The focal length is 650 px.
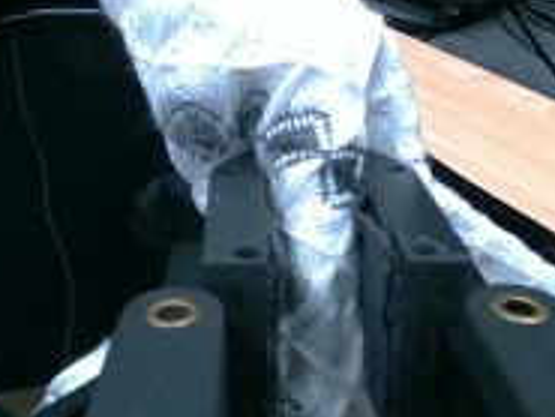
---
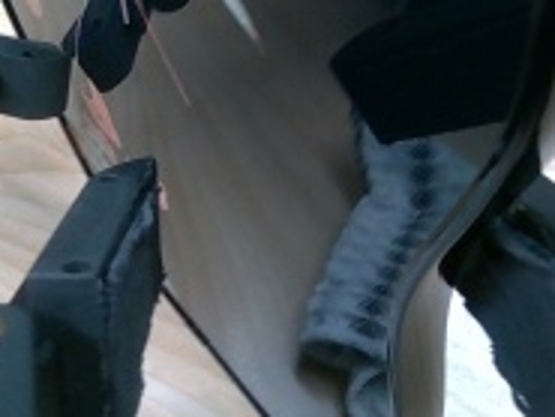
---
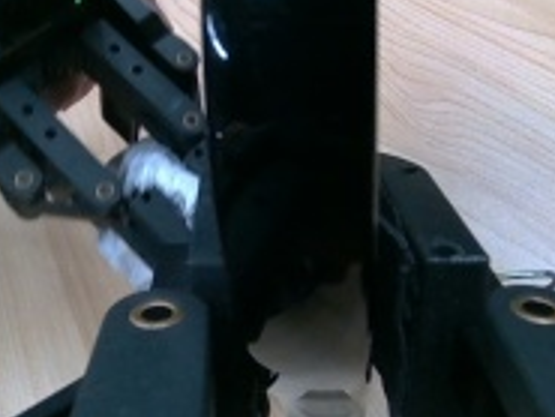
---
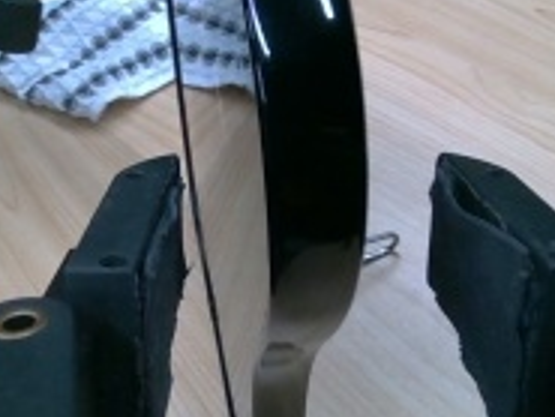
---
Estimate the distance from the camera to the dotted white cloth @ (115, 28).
39.4 centimetres
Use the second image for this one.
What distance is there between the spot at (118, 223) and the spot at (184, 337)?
16.7 centimetres
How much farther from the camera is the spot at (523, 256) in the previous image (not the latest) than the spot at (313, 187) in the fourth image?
18.2 centimetres
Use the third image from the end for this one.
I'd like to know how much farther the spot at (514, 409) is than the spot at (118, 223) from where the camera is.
12.4 centimetres
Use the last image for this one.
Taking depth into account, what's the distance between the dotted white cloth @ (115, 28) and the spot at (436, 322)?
26.0 centimetres
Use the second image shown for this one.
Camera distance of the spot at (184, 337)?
24.3 centimetres
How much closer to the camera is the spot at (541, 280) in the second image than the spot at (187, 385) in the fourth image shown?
18.7 centimetres
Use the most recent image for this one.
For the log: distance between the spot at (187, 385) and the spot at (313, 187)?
21.1 centimetres
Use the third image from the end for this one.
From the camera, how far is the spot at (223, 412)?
22.4 centimetres
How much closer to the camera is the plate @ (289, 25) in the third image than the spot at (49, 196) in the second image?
24.1 centimetres
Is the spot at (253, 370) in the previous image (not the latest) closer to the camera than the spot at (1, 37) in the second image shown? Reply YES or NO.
YES
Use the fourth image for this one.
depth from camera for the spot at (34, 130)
37.4 centimetres
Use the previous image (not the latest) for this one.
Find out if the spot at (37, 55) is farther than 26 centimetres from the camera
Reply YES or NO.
NO
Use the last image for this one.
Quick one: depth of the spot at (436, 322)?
26.7 centimetres
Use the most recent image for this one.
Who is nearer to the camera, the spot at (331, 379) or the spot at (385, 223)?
The spot at (331, 379)
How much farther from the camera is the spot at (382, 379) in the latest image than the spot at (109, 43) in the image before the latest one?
6.1 centimetres
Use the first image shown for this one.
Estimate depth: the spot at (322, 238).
8.9 centimetres
